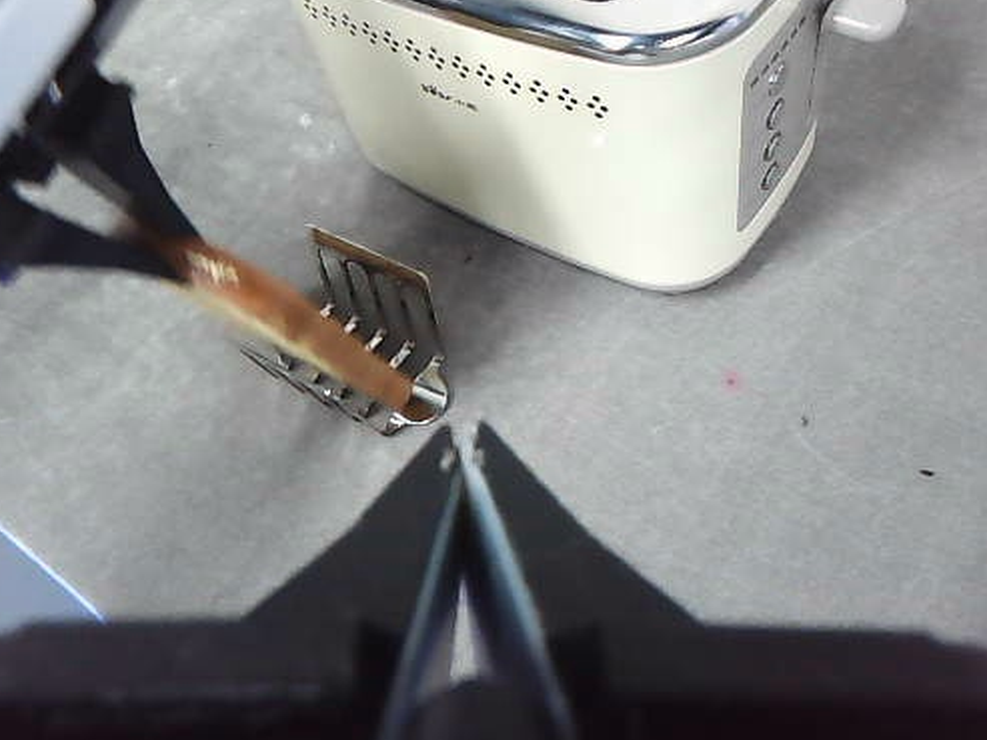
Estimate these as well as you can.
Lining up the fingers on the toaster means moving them 3.8 centimetres right and 4.5 centimetres up.
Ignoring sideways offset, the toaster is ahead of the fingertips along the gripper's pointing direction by 25.1 centimetres.
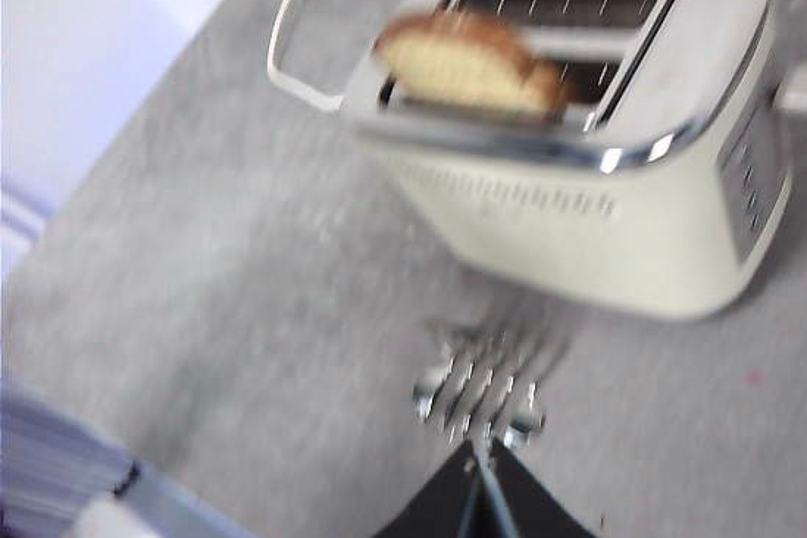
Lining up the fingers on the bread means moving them 0.8 centimetres left and 7.8 centimetres up.
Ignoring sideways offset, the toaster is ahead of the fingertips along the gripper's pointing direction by 23.4 centimetres.
